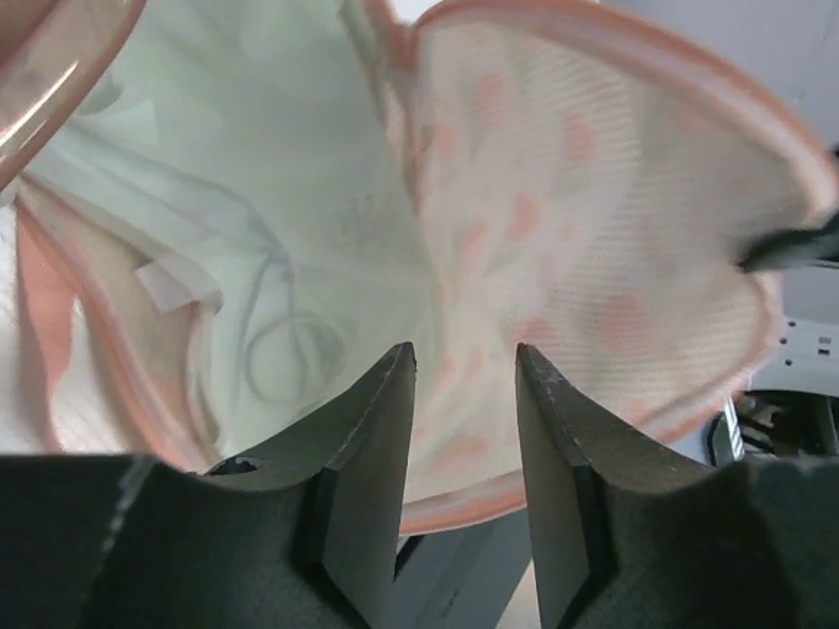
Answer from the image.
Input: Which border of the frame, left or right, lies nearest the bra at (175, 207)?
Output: Left
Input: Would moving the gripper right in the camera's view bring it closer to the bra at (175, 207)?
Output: No
